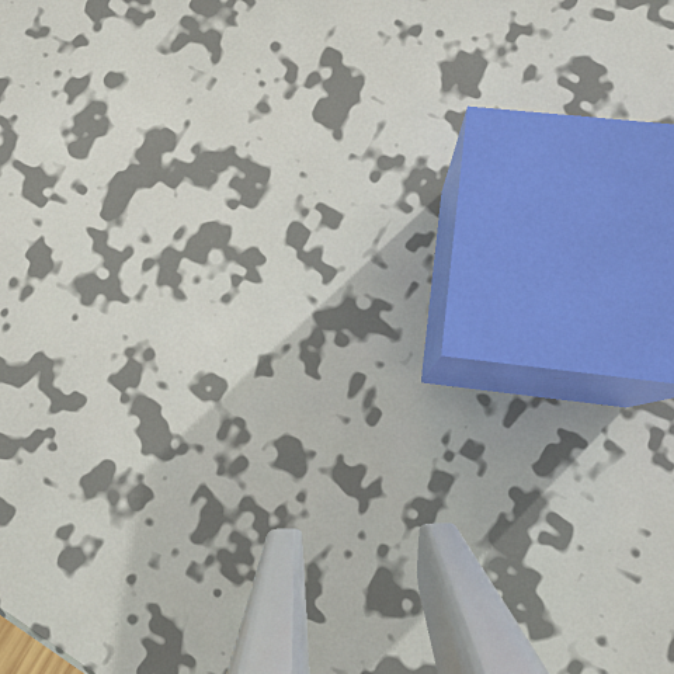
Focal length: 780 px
Prompt: How far ahead of your fingertips is the block @ (580, 259), counting only the way the gripper faces?
A) 1.4 in
B) 0.6 in
C) 3.0 in
Response: B)

Prompt: right shift needed to reach the block @ (580, 259)?
A) No
B) Yes
Response: B)

Prompt: What planar nudge makes the fingers point straight at the spot at pixel (153, 100)?
A) right 1.4 in, down 2.0 in
B) left 1.4 in, up 2.0 in
C) left 1.4 in, down 2.0 in
D) right 1.4 in, up 2.0 in
Response: B)

Prompt: How far left or right should I steer the arm to line up with the spot at pixel (66, 497)?
A) right 2.1 in
B) left 2.1 in
Response: B)

Prompt: Does the spot at pixel (610, 659) lie on the left-hand or right-hand side of the gripper?
A) right
B) left
Response: A)

